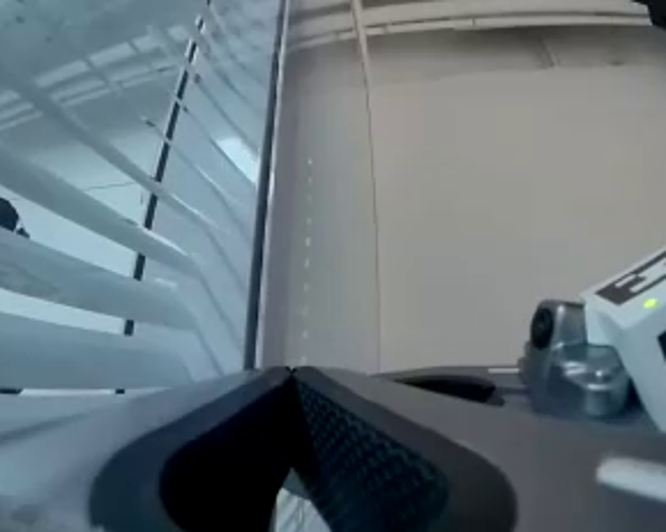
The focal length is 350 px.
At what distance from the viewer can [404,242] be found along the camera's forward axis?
172.2cm

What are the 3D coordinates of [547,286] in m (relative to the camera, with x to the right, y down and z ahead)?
(1.023, 0.132, 1.602)

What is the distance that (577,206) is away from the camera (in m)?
1.668

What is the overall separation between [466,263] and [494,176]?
1.684ft

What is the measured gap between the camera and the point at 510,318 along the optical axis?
62.64 inches

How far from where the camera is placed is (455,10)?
1.613m

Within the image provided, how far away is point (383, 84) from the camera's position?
78.29 inches

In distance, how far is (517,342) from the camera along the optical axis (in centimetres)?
156.6

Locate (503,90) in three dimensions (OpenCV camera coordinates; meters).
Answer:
(1.090, -1.022, 1.891)

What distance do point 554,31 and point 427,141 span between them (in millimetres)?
1433

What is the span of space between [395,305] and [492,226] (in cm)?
62.3

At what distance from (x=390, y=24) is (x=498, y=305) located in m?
1.603

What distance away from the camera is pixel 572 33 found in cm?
193.5

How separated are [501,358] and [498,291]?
302 mm

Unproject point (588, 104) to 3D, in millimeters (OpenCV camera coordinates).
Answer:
(1625, -898, 1794)

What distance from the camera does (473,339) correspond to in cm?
158.9

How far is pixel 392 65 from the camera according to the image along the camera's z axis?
202.2 cm

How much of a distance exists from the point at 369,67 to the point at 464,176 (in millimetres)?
966
